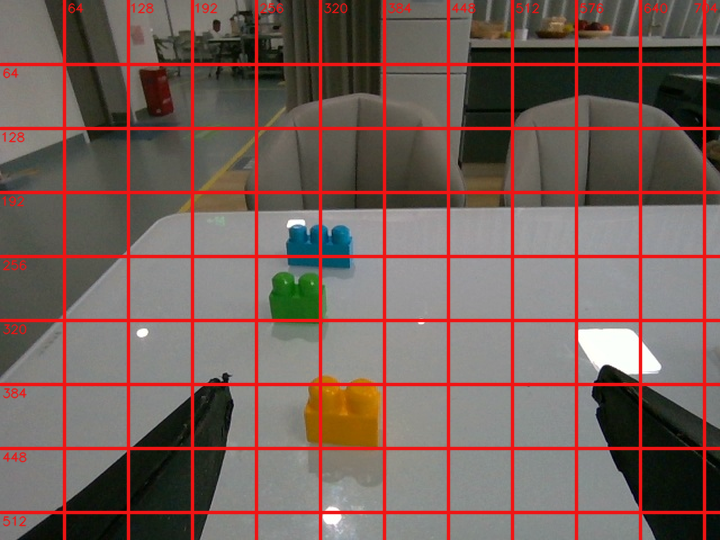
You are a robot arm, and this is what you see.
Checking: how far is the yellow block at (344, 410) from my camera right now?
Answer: approximately 37.7 cm
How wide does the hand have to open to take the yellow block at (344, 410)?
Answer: approximately 6.3 cm
